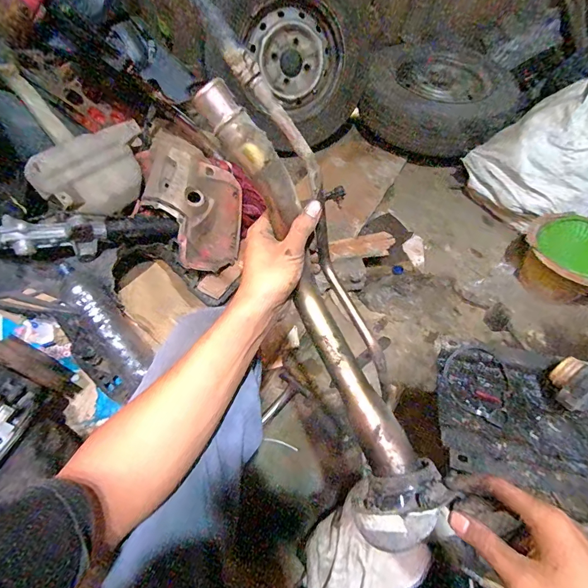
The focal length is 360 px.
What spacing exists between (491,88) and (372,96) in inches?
15.83

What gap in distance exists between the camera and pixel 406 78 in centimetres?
128.8

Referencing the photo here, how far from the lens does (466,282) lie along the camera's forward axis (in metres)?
1.032

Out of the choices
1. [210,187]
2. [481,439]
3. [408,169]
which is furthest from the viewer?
[408,169]

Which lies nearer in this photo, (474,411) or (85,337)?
(474,411)

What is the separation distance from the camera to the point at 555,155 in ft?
3.333

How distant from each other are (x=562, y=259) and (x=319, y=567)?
0.974 metres

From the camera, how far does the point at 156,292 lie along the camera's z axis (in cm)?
95.3

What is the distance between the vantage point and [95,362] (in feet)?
2.672

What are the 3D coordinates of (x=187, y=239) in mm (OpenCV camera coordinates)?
(-287, -148, 974)

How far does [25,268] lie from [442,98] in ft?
4.516

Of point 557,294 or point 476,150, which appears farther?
point 476,150

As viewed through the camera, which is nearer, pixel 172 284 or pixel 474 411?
pixel 474 411

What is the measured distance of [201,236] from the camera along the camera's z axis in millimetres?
993

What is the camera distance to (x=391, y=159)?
1.329 meters

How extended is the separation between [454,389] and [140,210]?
33.43 inches

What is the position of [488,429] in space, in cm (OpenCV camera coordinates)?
(24.1, 16.8, 45.6)

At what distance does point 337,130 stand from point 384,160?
0.693 ft

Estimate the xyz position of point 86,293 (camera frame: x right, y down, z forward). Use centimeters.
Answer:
(-45.0, -0.1, 78.0)

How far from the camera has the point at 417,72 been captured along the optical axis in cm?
128.6

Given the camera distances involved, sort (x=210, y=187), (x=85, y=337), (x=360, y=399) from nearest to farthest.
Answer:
(x=360, y=399), (x=85, y=337), (x=210, y=187)

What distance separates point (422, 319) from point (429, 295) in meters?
0.076

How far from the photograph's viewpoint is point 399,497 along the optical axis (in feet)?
1.135
